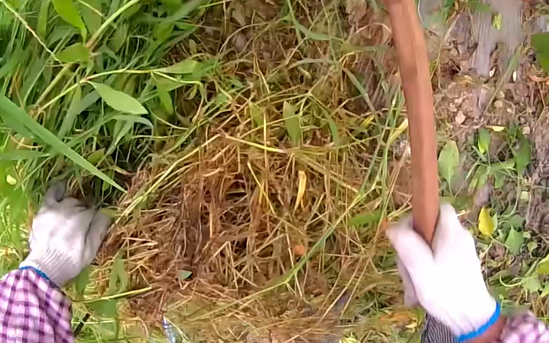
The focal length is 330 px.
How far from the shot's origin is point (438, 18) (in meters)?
0.535

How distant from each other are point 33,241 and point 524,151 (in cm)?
87.8

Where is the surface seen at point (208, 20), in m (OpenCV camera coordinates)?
(-0.142, -0.324, 0.651)

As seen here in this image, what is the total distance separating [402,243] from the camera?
27.4 cm

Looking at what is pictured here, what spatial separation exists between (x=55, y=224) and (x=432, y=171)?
41.5cm

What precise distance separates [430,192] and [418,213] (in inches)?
0.84

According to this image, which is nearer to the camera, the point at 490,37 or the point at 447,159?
the point at 490,37

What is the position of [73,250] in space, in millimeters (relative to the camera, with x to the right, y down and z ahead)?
(-234, 100, 333)

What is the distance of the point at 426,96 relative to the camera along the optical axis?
0.257 m

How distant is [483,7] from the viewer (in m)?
0.488

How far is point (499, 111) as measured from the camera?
0.575 meters

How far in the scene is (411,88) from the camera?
26.1cm

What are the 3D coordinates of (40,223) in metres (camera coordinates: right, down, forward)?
(-0.293, 0.075, 0.340)

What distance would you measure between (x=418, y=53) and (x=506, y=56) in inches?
17.89

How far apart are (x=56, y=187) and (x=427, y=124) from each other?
44.6 cm

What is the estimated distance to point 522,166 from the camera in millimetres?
580

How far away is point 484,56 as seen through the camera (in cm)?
53.6

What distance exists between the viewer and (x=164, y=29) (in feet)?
1.143

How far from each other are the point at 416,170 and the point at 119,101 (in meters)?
0.287
